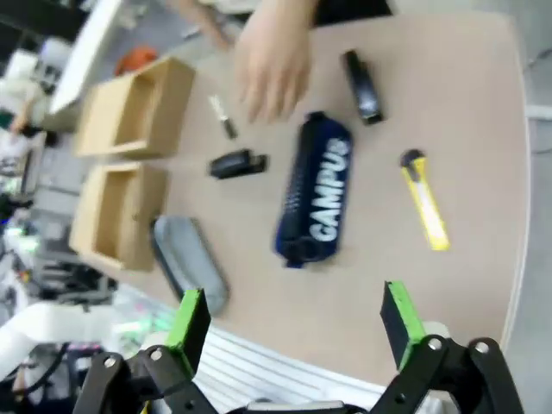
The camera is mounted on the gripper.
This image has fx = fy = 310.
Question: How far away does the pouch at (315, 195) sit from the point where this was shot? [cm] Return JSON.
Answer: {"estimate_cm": 42.9}

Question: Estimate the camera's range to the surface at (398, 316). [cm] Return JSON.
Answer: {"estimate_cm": 11.4}

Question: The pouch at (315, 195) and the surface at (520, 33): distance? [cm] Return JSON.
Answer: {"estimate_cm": 133.6}

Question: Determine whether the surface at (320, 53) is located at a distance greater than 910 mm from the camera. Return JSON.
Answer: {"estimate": false}

